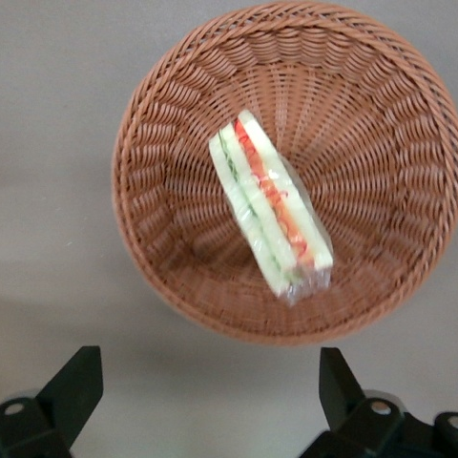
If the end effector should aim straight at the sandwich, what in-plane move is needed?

1.4 in right and 2.2 in up.

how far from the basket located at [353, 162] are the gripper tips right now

9.3 in.

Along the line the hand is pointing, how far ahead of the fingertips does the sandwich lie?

4.7 in.

